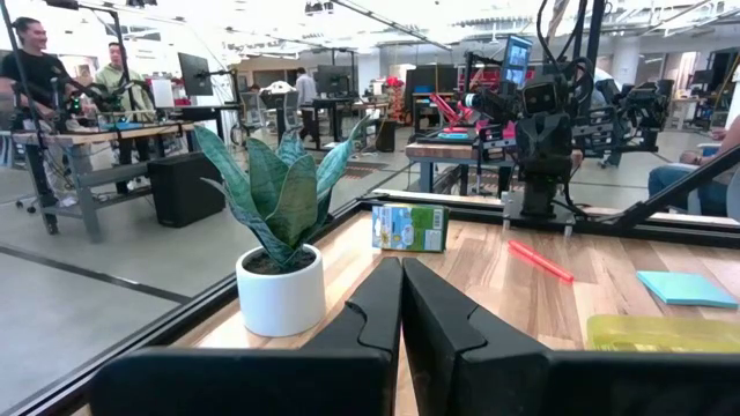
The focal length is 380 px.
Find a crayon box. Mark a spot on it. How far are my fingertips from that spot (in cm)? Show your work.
Where the fingertips would meet: at (407, 276), depth ~ 11.0 cm
Crayon box: at (411, 227), depth ~ 60.8 cm
Ahead = object depth - fingertip depth = 60.8 - 11.0 = 49.8 cm
Right of the fingertips ~ 5.2 cm
Down from the fingertips ~ 0.7 cm
Distance = sqrt(ahead**2 + right**2 + down**2) = sqrt(49.8**2 + 5.2**2 + 0.7**2) = 50.1 cm
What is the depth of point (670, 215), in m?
0.701
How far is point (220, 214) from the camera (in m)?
3.689
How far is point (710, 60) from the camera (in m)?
4.439
